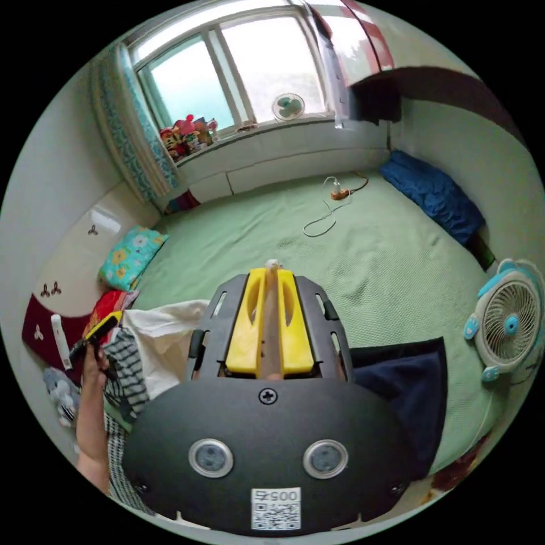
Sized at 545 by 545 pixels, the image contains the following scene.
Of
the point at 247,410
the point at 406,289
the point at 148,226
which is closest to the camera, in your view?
the point at 247,410

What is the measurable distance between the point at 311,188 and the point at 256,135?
0.64m

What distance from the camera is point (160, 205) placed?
146.1cm

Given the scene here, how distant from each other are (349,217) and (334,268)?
36.5 cm

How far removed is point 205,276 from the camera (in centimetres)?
75.5

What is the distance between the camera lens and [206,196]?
1421 millimetres

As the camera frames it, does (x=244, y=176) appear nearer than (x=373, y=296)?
No

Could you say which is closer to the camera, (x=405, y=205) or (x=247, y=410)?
(x=247, y=410)

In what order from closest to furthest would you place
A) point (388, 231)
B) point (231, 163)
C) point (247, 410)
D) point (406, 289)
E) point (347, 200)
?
point (247, 410) → point (406, 289) → point (388, 231) → point (347, 200) → point (231, 163)

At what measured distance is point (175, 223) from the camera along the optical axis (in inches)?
53.89

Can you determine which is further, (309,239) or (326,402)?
(309,239)

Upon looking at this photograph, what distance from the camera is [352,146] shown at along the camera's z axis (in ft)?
3.19

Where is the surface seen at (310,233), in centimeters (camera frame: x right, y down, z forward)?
(18.1, -21.0, 75.6)

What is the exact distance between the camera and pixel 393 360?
28.1 cm

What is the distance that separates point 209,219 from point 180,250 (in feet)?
1.17

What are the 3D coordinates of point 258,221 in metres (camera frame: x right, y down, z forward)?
(-0.103, -0.348, 0.968)

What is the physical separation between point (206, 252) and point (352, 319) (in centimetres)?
82.8

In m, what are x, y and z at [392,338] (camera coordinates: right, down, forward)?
(0.350, 0.184, 0.372)

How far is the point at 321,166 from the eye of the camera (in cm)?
115.1

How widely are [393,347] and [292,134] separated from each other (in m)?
1.48

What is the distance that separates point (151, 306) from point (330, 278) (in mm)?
950

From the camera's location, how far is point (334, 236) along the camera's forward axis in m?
0.70

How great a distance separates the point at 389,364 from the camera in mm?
272
